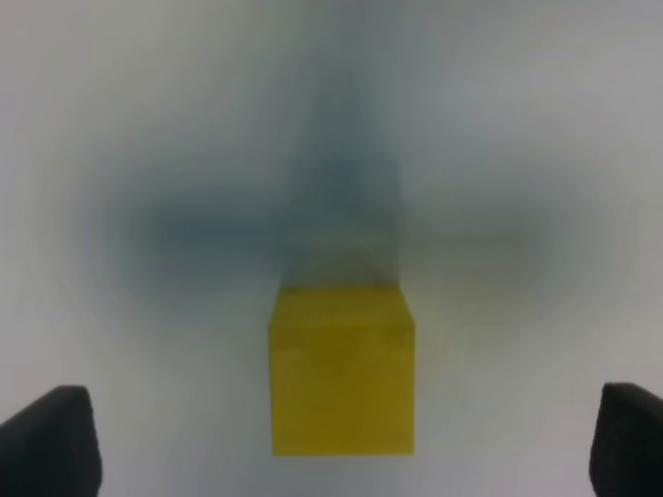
- What forward distance along the gripper's axis separates the fingertips from the small matte yellow cube?
- 5.0 centimeters.
